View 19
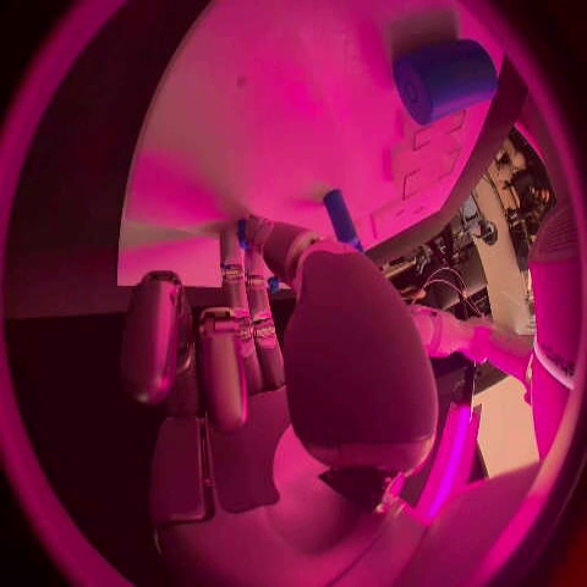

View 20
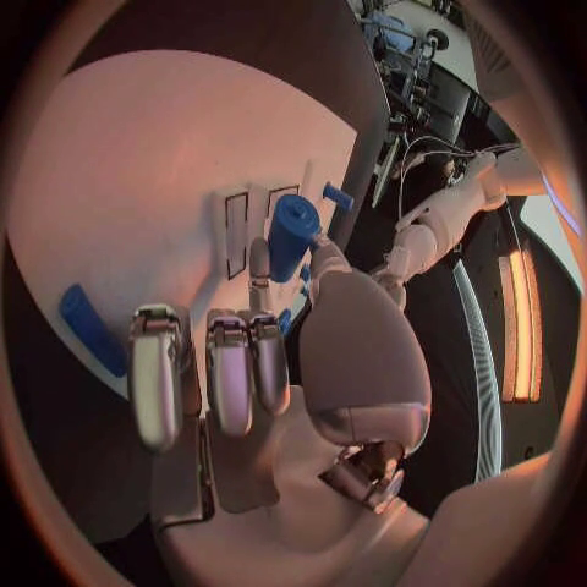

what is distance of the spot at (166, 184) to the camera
0.065 meters from the camera.
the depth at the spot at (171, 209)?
The camera is 0.074 meters from the spot at (171, 209).
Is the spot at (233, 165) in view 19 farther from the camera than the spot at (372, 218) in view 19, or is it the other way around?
The spot at (372, 218) in view 19 is more distant.
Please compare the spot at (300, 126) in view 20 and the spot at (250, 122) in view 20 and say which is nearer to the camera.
The spot at (250, 122) in view 20 is nearer the lens.
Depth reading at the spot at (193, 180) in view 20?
Its depth is about 0.077 meters.
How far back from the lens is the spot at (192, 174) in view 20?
0.074 meters from the camera.
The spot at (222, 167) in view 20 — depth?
I'd say 0.088 meters.
